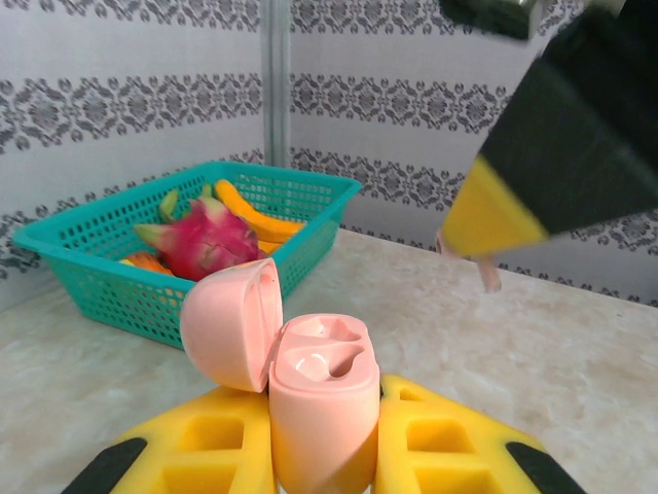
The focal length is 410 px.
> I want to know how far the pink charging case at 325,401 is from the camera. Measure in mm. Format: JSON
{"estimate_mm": 65}
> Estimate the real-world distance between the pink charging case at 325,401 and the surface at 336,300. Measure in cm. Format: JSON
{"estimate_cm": 43.2}
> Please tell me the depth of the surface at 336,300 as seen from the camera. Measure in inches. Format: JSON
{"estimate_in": 19.5}
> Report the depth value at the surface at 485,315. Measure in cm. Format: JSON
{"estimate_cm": 47.3}
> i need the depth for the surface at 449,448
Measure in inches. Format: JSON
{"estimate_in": 2.7}
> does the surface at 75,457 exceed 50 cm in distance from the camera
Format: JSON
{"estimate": false}
